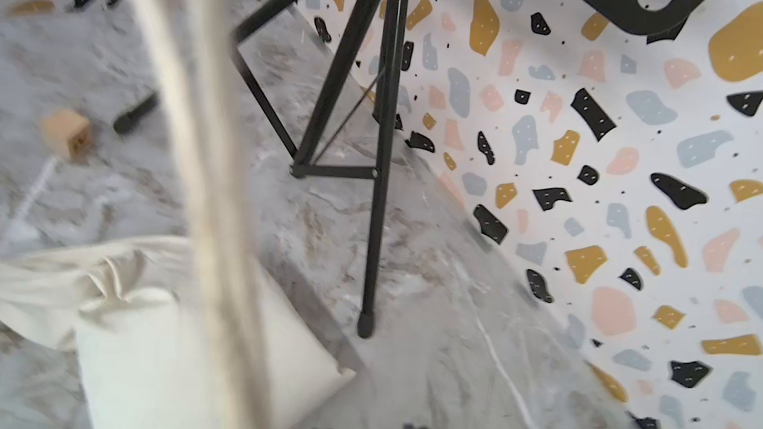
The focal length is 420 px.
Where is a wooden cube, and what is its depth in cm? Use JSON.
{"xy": [64, 128], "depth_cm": 39.1}
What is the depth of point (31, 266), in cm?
30.7
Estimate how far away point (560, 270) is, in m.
0.53
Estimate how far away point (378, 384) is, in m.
0.40
